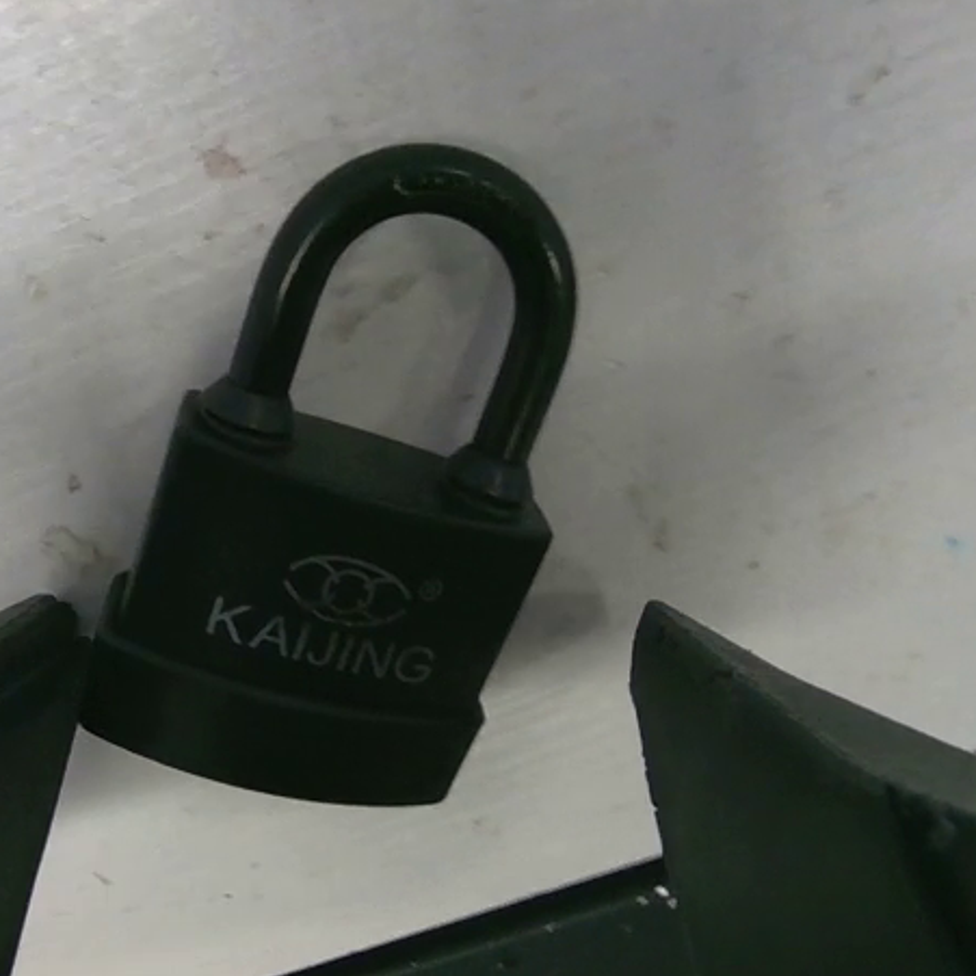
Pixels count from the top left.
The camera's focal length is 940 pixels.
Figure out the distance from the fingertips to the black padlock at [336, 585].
The black padlock at [336, 585] is 0.028m away.
